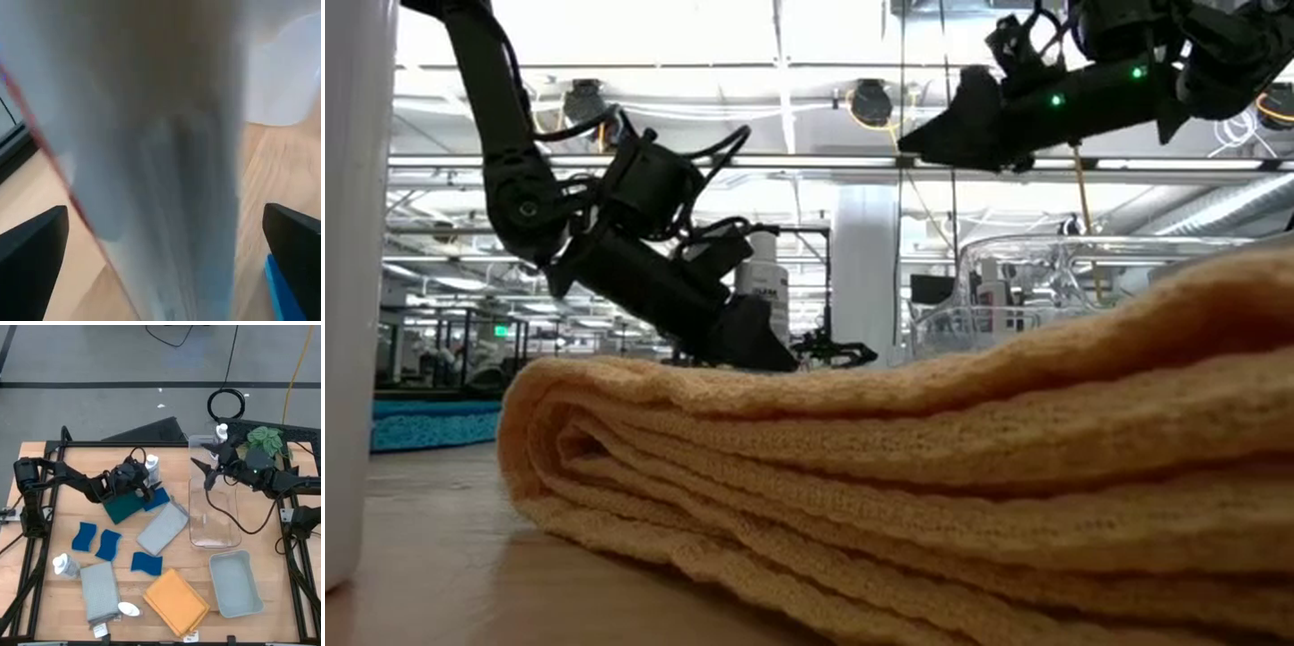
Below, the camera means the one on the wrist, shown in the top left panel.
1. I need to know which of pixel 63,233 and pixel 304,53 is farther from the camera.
Pixel 304,53 is the farther one.
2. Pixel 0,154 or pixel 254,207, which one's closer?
That's pixel 254,207.
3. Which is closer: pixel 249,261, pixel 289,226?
Pixel 289,226 is nearer the lens.
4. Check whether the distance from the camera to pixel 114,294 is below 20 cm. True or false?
True
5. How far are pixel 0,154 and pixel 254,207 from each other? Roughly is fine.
approx 18 cm
